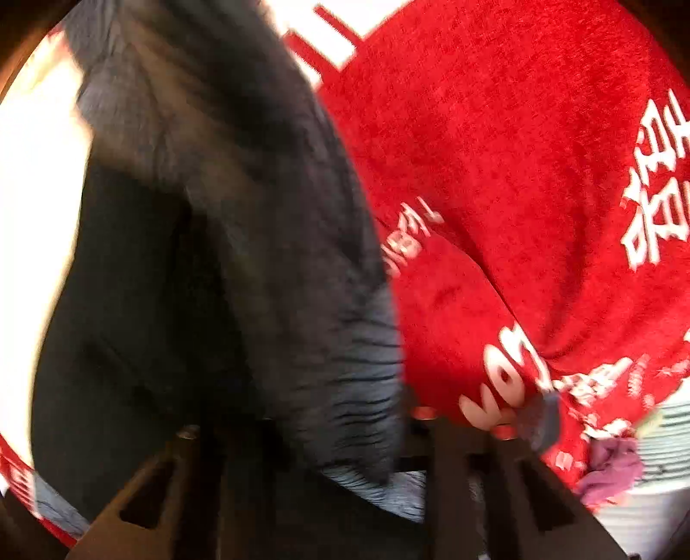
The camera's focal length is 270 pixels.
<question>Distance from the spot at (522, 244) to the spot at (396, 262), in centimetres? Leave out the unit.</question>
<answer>16.2</answer>
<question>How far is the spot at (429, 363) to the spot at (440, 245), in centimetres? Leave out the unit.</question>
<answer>14.4</answer>
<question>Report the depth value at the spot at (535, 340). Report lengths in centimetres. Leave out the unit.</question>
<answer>37.4</answer>
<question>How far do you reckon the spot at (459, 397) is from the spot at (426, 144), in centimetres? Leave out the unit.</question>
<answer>29.9</answer>
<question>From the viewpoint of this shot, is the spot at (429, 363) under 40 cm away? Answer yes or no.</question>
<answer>Yes</answer>
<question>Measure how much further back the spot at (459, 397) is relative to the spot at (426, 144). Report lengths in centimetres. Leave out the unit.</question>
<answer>9.0</answer>
